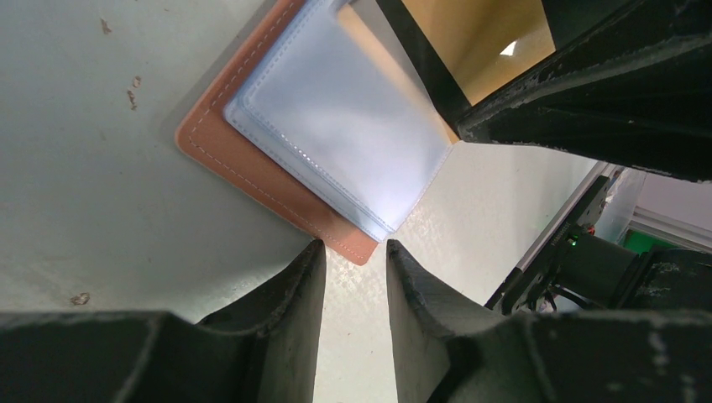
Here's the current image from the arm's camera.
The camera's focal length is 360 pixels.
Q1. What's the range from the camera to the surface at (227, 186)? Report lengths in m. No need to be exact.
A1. 0.11 metres

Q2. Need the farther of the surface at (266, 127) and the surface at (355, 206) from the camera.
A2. The surface at (355, 206)

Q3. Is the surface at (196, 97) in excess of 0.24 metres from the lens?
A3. No

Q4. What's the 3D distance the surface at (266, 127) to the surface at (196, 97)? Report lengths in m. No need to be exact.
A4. 0.02 metres

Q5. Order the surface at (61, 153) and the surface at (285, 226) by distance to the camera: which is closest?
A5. The surface at (61, 153)

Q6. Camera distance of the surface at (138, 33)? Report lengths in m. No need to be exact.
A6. 0.08 metres

